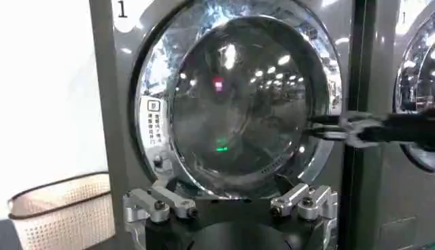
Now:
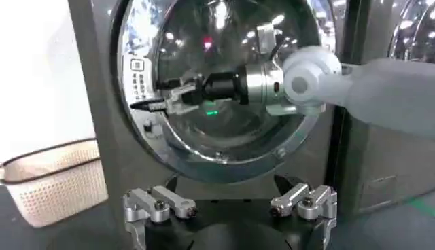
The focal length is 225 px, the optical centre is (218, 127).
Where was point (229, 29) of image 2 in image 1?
[238, 70]
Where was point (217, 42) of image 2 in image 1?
[227, 81]
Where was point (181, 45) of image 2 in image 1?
[194, 85]
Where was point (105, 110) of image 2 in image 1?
[120, 146]
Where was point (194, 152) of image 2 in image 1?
[205, 189]
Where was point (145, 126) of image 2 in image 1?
[155, 161]
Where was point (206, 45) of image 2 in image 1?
[217, 84]
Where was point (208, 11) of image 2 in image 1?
[219, 55]
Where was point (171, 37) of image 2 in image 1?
[185, 78]
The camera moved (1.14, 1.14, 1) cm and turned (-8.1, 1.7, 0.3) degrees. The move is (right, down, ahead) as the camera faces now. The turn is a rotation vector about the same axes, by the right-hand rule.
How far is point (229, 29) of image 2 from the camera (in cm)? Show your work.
Same point in image 1: (238, 70)
Lens distortion: small
Without the rotation = (238, 70) rotated by (8.1, -1.7, -0.3) degrees = (232, 35)
Shift in y = 35 - 29 = 6 px, too small to triangulate
Estimated depth ~ 57.8 cm
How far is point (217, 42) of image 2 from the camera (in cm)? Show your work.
Same point in image 1: (227, 81)
Lens distortion: small
Without the rotation = (227, 81) rotated by (8.1, -1.7, -0.3) degrees = (220, 47)
Shift in y = 47 - 42 = 5 px, too small to triangulate
Estimated depth ~ 57.8 cm
